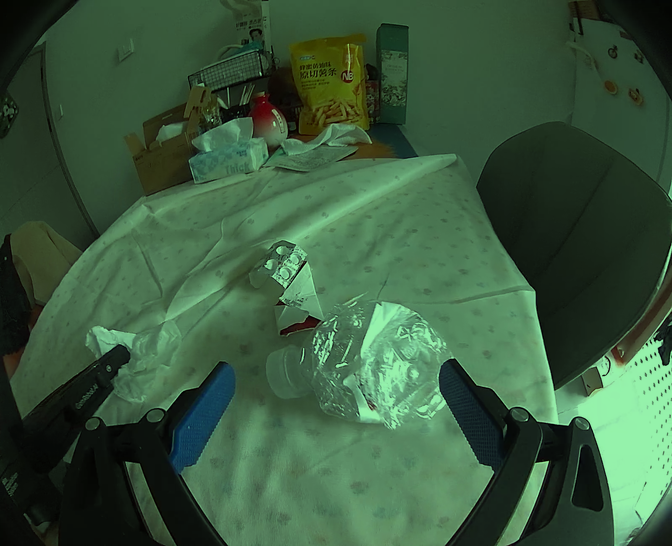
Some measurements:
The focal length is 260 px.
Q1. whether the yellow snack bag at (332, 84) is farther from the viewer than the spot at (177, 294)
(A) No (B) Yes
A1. B

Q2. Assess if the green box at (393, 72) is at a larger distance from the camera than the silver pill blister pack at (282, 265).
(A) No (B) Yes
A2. B

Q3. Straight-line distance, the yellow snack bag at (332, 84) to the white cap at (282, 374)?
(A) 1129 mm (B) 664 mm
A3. B

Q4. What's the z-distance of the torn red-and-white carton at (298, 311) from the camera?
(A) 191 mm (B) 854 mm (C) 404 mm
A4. A

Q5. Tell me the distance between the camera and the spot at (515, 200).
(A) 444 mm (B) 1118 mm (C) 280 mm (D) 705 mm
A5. A

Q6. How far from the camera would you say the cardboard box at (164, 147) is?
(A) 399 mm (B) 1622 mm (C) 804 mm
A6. A

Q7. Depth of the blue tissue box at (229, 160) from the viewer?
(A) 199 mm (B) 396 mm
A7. B

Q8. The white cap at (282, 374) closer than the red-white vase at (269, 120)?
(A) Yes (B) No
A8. A

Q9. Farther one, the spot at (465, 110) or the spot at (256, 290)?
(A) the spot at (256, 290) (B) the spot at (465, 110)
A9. B

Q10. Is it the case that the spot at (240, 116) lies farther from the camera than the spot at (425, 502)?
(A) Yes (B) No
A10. A

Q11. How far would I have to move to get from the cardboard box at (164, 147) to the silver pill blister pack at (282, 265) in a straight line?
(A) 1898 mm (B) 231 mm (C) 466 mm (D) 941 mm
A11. C

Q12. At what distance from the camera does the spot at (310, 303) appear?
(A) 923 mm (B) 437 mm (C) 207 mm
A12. C

